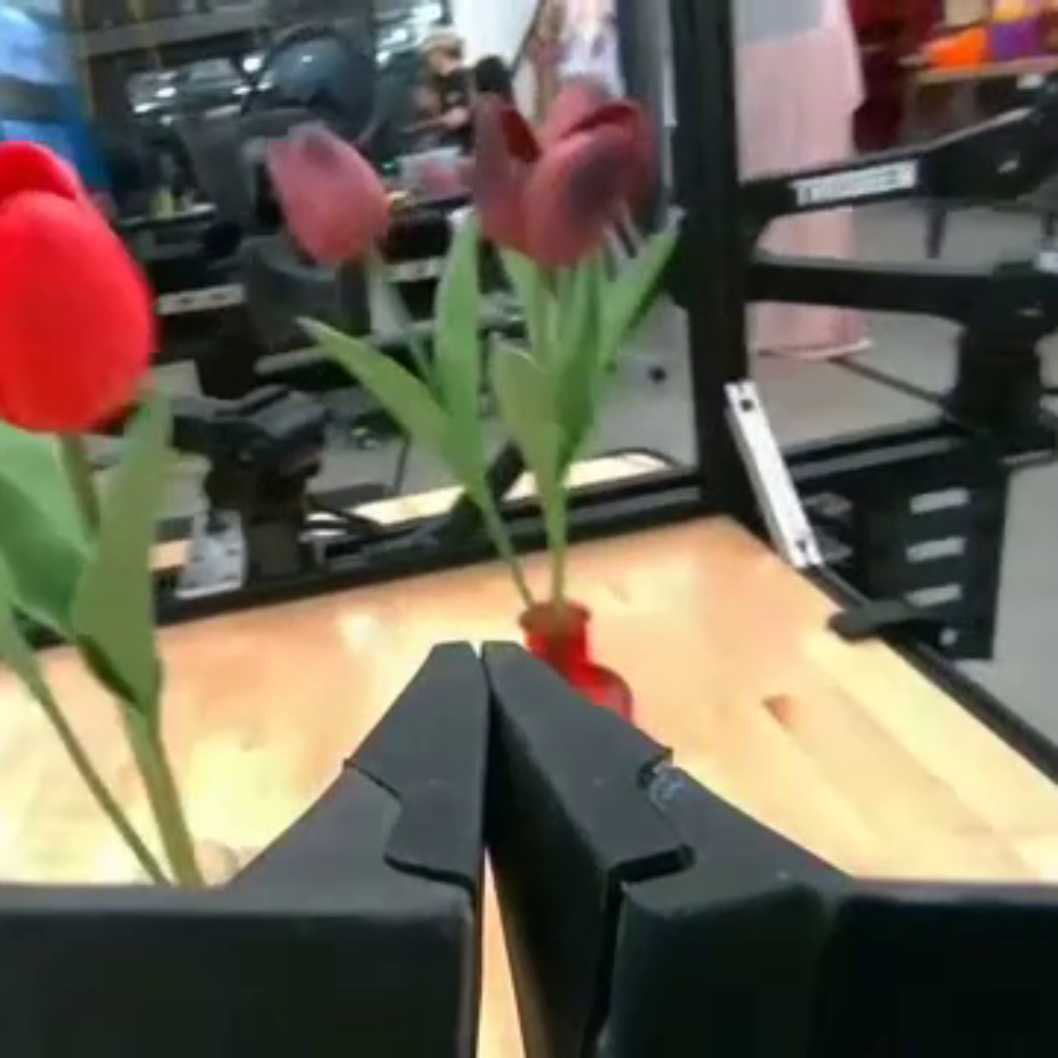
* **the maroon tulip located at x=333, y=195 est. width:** 35 millimetres
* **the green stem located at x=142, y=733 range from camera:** 239 millimetres
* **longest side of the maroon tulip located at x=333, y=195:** 53 millimetres
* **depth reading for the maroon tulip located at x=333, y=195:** 336 millimetres
